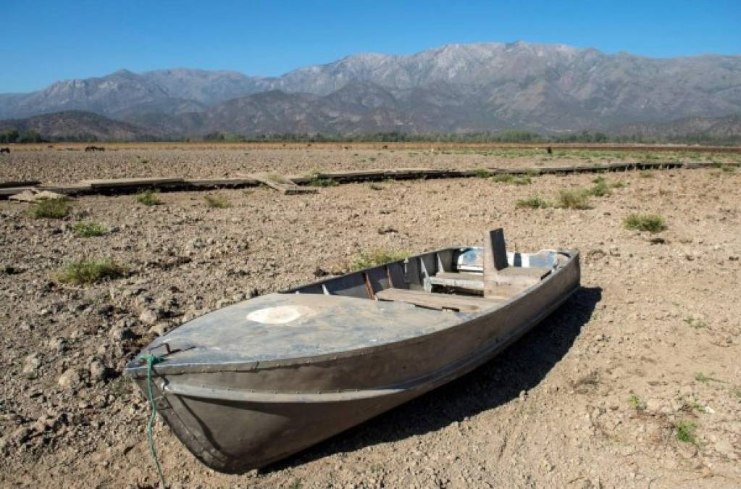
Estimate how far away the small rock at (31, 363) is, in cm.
475.0
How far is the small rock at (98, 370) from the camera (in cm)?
468.4
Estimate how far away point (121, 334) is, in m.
5.355
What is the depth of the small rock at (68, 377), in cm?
456.6
